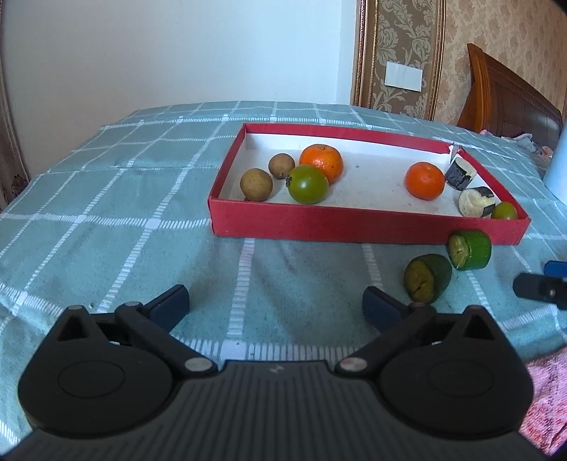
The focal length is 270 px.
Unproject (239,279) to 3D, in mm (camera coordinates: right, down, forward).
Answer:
(-24, 36, 170)

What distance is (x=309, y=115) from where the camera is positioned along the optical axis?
0.51 meters

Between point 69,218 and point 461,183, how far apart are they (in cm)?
45.5

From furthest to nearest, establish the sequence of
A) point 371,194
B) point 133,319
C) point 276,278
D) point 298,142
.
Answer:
1. point 298,142
2. point 371,194
3. point 276,278
4. point 133,319

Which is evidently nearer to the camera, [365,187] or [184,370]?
[184,370]

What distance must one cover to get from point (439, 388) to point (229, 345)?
0.365ft

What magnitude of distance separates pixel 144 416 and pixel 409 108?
1.07 metres

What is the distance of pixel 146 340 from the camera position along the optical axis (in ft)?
0.23

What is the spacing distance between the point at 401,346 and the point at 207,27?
0.88 m

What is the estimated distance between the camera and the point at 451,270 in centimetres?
15.2

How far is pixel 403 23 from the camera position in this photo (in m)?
0.64

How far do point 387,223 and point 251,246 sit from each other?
4.06 inches

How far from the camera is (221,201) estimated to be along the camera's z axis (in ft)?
0.58

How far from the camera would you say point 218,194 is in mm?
204

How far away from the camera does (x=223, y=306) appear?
15.2 centimetres

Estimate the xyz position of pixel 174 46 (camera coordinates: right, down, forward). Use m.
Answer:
(-0.310, -0.543, 0.631)

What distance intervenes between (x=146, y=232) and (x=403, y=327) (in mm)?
201

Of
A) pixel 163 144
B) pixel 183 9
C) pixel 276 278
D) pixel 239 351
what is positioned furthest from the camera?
pixel 183 9

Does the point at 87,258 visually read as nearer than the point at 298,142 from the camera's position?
Yes

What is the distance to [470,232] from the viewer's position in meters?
0.17

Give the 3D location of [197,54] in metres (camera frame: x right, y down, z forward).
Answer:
(-0.241, -0.521, 0.666)

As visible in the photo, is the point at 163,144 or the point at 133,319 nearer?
the point at 133,319

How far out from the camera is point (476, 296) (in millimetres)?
153
